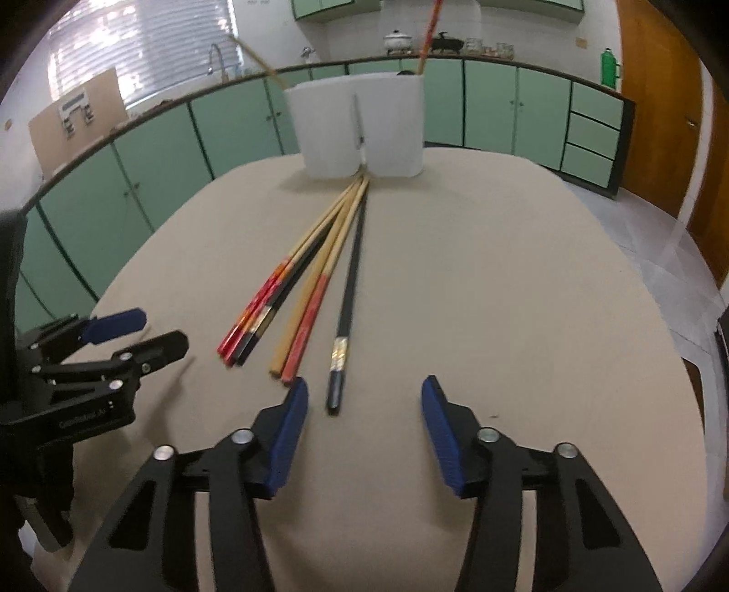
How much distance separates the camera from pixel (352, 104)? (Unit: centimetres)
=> 23.2 centimetres.
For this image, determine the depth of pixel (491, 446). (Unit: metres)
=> 0.069 metres.
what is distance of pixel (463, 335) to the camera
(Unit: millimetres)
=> 145 millimetres.
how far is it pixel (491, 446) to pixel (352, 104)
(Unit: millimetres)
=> 305 millimetres.
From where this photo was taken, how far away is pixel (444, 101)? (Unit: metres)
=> 1.518 metres.
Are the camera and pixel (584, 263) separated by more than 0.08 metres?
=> Yes.
